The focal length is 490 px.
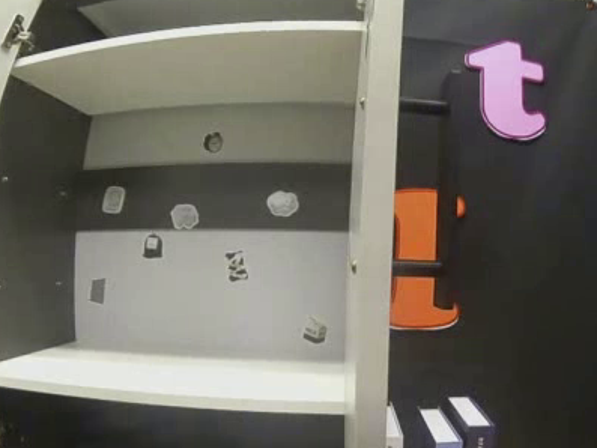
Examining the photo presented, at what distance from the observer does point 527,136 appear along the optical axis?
0.913 m

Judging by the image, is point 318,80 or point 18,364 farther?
point 318,80

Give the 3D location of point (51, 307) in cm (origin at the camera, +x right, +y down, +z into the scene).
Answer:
(-38.4, 12.2, 65.9)

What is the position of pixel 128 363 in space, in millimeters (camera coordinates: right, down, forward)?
(-226, 190, 569)

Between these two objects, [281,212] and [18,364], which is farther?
[281,212]

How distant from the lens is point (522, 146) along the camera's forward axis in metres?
0.910

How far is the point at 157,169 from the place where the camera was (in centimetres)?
76.6

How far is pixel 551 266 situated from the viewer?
85.1 cm

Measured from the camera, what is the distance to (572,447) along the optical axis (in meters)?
0.767

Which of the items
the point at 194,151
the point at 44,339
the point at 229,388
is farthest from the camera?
the point at 194,151

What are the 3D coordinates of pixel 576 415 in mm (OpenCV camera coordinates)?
(562, 431, 780)

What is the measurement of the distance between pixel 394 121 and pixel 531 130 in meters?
0.855

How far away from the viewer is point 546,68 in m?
0.948

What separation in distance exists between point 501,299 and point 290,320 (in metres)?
0.429

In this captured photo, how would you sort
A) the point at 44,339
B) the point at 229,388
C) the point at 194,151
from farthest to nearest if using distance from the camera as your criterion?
the point at 194,151 > the point at 44,339 > the point at 229,388

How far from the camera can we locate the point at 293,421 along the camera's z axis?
0.778 metres

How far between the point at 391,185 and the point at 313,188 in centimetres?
54.4

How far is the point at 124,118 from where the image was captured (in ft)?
2.582

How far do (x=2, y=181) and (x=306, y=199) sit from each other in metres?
0.446

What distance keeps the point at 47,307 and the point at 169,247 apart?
220 mm

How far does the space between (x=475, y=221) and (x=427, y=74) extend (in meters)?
0.382

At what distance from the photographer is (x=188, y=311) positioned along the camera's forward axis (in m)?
0.721

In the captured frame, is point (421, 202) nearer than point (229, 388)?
No
